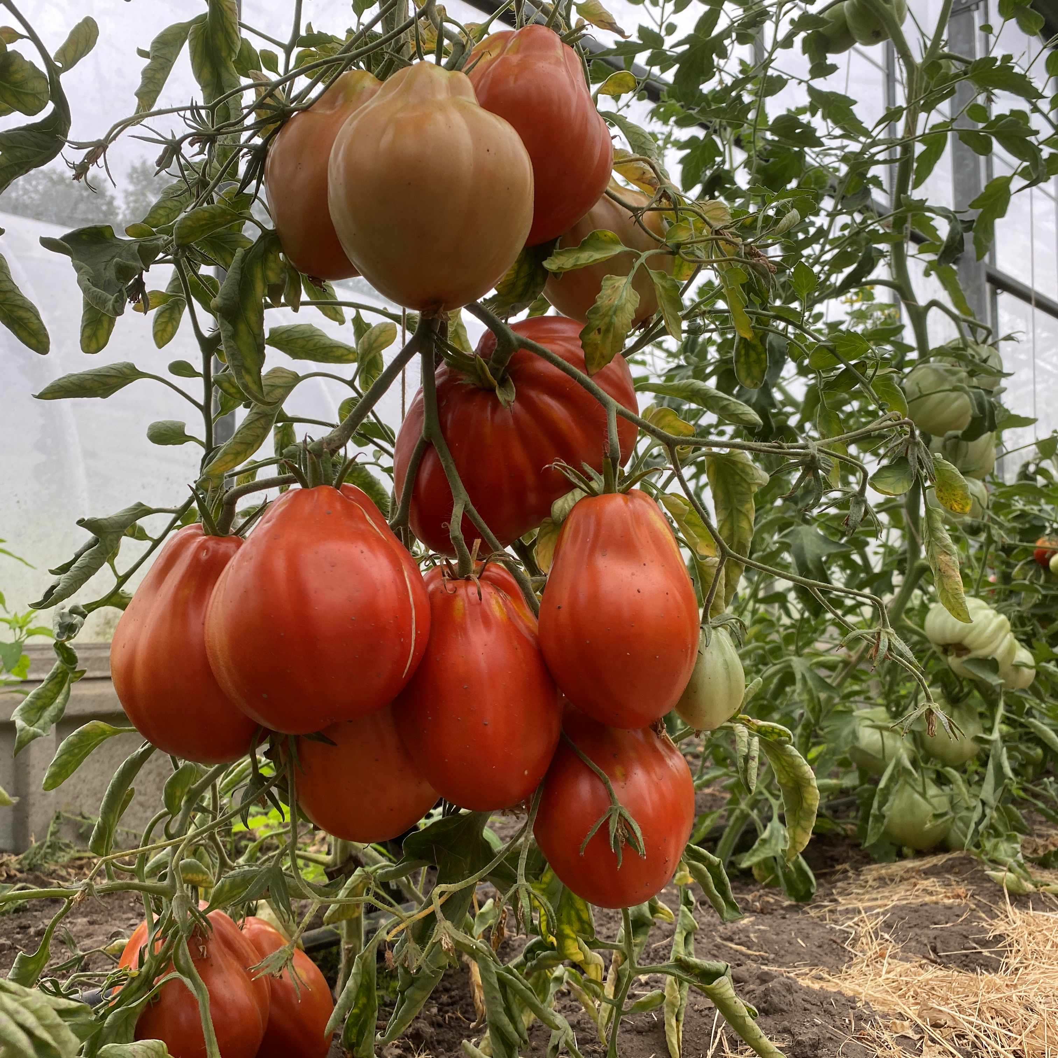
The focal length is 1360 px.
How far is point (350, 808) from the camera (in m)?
0.59
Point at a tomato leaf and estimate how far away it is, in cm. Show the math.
Location: (706, 400)
Edge pixels: (640, 382), (760, 419)
Span in the image = √((760 − 640)² + (419 − 382)²) = 126 px
True span ≈ 6.4 cm
Distance = focal length × true span / span in the image = 1360 × 6.4 / 126 = 69.1 cm
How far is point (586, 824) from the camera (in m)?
0.59
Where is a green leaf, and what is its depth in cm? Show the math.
Location: (247, 314)
Edge pixels: (245, 393), (261, 234)
Span in the image = √((261 − 245)² + (393 − 234)²) = 160 px
True span ≈ 6.6 cm
Distance = focal length × true span / span in the image = 1360 × 6.6 / 160 = 56.1 cm
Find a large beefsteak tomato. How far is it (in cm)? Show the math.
Location: (429, 191)
Edge pixels: (414, 64), (445, 310)
Span in the image = √((445 − 414)² + (310 − 64)²) = 248 px
True span ≈ 9.4 cm
Distance = focal length × true span / span in the image = 1360 × 9.4 / 248 = 51.5 cm
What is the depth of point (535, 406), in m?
0.63
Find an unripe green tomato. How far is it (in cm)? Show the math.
Location: (713, 684)
Edge pixels: (702, 730), (726, 628)
Span in the image = √((726 − 702)² + (730 − 628)²) = 105 px
True span ≈ 5.0 cm
Distance = focal length × true span / span in the image = 1360 × 5.0 / 105 = 64.8 cm
